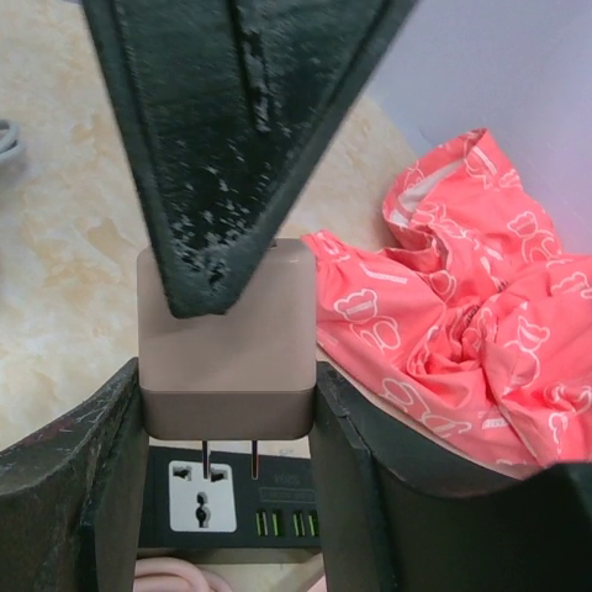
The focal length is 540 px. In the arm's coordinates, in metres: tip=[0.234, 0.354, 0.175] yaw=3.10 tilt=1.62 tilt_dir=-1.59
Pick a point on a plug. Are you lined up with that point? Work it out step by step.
Plug: pixel (227, 358)
Where the gripper would land if lowered straight down: (236, 373)
Gap right in the image ≈ -0.012 m
Gap up in the image ≈ -0.014 m, after correcting for the viewing angle (in raw pixels, the point is above the landing spot)
Image right, in the arm's axes = (cos(yaw), sin(yaw)) = (cos(3.10), sin(3.10)) = (-0.999, 0.042)
Image up, in the arm's axes = (-sin(yaw), cos(yaw)) = (-0.042, -0.999)
Move = gap right × image right + gap up × image up = -0.012 × (-0.999, 0.042) + (-0.014) × (-0.042, -0.999) = (0.013, 0.013) m
Target = tip + move = (0.234, 0.354) + (0.013, 0.013) = (0.247, 0.367) m
Length of the move = √(0.013² + 0.013²) = 0.018 m
Lined up (within 0.02 m)? 0.018 < 0.02, so yes
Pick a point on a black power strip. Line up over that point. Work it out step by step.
Black power strip: pixel (202, 506)
Where the gripper would land if lowered straight down: (236, 373)
Gap right in the image ≈ 0.045 m, after correcting for the viewing angle (in raw pixels, the point is left of the landing spot)
Gap up in the image ≈ 0.019 m, after correcting for the viewing angle (in raw pixels, the point is below the landing spot)
Image right, in the arm's axes = (cos(yaw), sin(yaw)) = (cos(3.10), sin(3.10)) = (-0.999, 0.042)
Image up, in the arm's axes = (-sin(yaw), cos(yaw)) = (-0.042, -0.999)
Move = gap right × image right + gap up × image up = 0.045 × (-0.999, 0.042) + 0.019 × (-0.042, -0.999) = (-0.046, -0.017) m
Target = tip + move = (0.234, 0.354) + (-0.046, -0.017) = (0.188, 0.337) m
Length of the move = √((-0.046)² + (-0.017)²) = 0.049 m
Already lined up (within 0.02 m)? 0.049 ≥ 0.02, so no
